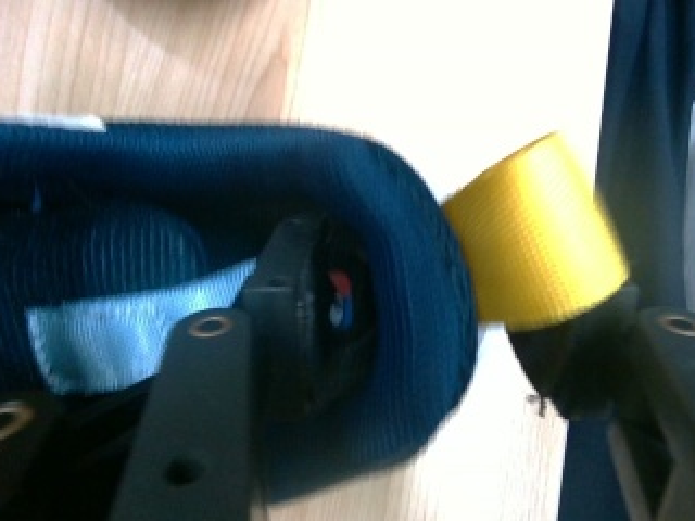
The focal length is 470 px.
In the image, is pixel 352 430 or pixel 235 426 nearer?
pixel 235 426

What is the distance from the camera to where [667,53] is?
241 millimetres

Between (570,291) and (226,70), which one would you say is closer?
(570,291)

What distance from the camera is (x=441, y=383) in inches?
3.21

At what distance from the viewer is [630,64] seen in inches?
9.59

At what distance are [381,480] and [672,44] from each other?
26.7 cm

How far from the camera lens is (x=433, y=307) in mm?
81

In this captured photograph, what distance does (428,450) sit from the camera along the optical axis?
15.6 centimetres

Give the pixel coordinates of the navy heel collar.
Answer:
(400, 215)

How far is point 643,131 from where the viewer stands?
22.9 centimetres

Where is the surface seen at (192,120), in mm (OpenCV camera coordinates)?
(-54, -49, 169)

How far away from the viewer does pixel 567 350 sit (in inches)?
3.10

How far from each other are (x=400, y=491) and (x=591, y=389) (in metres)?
0.095

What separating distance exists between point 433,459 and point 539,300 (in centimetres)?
9.8

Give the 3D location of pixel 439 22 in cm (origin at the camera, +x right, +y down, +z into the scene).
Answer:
(3.5, -8.9, 17.3)

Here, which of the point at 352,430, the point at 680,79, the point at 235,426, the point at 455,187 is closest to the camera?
the point at 235,426

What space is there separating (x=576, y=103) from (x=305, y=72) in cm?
10.1

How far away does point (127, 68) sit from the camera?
0.171 m
